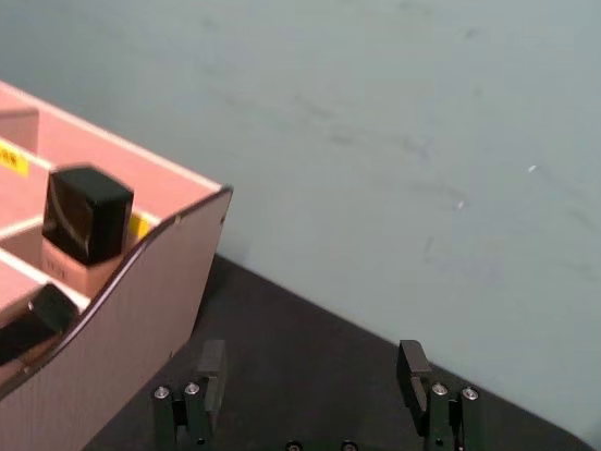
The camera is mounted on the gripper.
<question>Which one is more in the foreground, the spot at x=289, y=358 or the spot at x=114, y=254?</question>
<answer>the spot at x=114, y=254</answer>
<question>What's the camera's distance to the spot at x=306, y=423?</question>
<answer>about 31.1 cm</answer>
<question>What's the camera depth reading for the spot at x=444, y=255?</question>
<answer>about 40.0 cm</answer>
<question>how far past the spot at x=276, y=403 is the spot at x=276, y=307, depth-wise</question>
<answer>about 8.6 cm</answer>
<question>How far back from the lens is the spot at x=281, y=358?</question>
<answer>about 35.4 cm</answer>
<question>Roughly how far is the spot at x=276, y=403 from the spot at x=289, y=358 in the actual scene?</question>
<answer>about 4.5 cm</answer>
